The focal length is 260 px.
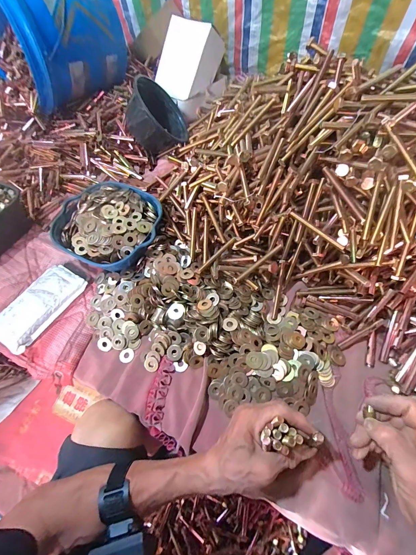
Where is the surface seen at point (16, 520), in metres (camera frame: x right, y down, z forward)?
(-0.210, 0.267, 0.280)

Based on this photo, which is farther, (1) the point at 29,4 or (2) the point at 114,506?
(1) the point at 29,4

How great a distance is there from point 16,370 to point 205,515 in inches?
29.07

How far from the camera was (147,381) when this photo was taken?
0.424 meters

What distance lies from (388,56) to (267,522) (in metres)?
1.205

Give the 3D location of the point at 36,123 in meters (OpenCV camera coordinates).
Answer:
(-0.466, -0.416, 0.706)

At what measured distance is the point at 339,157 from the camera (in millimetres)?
373

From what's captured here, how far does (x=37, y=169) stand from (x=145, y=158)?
264 mm

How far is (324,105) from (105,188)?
422 mm

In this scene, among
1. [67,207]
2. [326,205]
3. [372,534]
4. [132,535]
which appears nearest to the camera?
[132,535]

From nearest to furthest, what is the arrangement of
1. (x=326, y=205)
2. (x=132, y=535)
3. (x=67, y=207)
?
(x=132, y=535) → (x=326, y=205) → (x=67, y=207)

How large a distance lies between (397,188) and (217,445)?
0.414 metres

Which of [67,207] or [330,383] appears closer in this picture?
[330,383]

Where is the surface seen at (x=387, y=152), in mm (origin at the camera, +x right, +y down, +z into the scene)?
(241, -168, 352)

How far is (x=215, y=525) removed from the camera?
2.053 ft

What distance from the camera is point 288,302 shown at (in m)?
0.465

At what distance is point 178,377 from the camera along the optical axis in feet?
1.375

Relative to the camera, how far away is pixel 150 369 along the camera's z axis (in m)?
0.431

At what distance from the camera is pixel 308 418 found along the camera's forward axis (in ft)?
1.246

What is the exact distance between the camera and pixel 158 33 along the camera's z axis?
80.7 cm

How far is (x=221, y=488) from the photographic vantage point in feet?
0.955

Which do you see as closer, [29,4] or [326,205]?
[326,205]

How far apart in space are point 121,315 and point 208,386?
196mm
